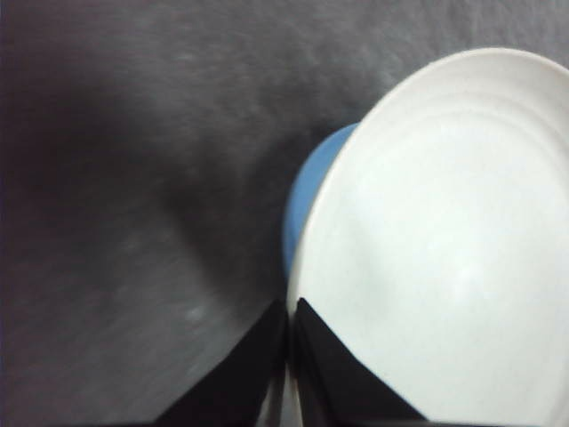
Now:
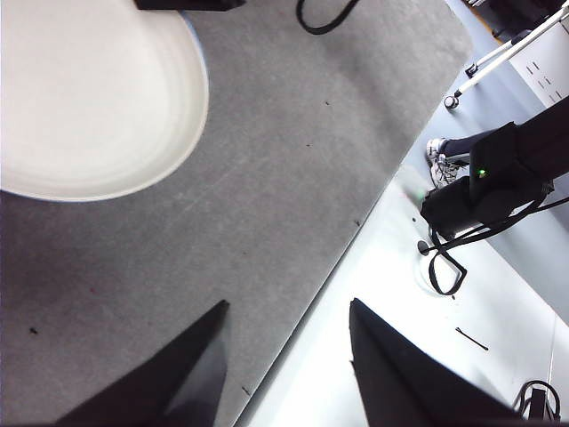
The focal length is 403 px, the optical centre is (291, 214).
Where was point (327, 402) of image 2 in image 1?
out of view
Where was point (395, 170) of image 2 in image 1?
out of view
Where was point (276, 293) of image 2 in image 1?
out of view
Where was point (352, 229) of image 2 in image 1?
out of view
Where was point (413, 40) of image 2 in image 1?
out of view
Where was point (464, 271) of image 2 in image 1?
out of view
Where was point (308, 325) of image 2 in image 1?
out of view
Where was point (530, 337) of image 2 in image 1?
out of view
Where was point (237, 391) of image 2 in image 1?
out of view
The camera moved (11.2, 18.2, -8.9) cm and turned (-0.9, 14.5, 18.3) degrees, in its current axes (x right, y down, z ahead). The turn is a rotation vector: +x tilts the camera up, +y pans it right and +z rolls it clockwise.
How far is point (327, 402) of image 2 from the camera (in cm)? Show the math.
Match in image 1: out of view, so can't triangulate
Estimated depth: about 35.4 cm
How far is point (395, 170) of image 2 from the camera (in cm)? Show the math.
Match in image 1: out of view, so can't triangulate
Estimated depth: about 53.4 cm
